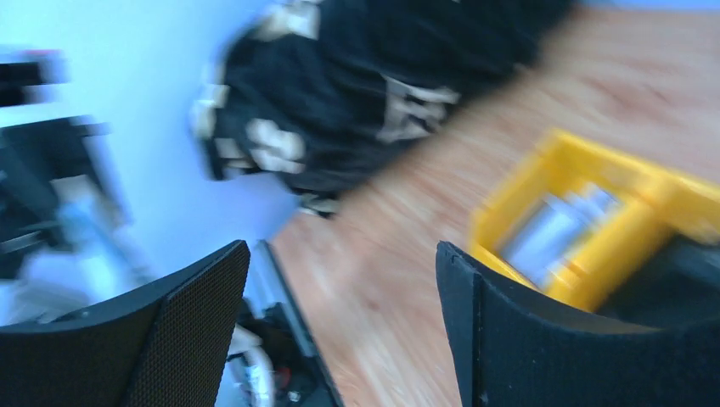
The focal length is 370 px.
[request] How far is pixel (159, 291) from where the picture was taken?
a: 4.7 centimetres b: 9.1 centimetres
[reply] b
[request] In this photo, does pixel (429, 43) lie less than 100 centimetres from the point the shot was taken from?
a: Yes b: No
[reply] a
[request] Quick one: depth of pixel (626, 97)?
a: 84.9 centimetres b: 47.5 centimetres
[reply] b
[request] Which of pixel (630, 206) and pixel (550, 75) is the camera farther from?
a: pixel (550, 75) b: pixel (630, 206)
[reply] a
[request] How far does pixel (670, 284) lie from the point of view of this shot?
a: 33.7 centimetres b: 70.4 centimetres
[reply] a
[request] How far is pixel (140, 377) from where the picture was taken?
a: 3.6 centimetres b: 10.8 centimetres c: 5.2 centimetres d: 7.5 centimetres
[reply] d
[request] Based on this photo, what's the distance between pixel (429, 43) and pixel (140, 377)?
a: 107.5 centimetres b: 219.0 centimetres c: 52.8 centimetres d: 25.9 centimetres
[reply] c
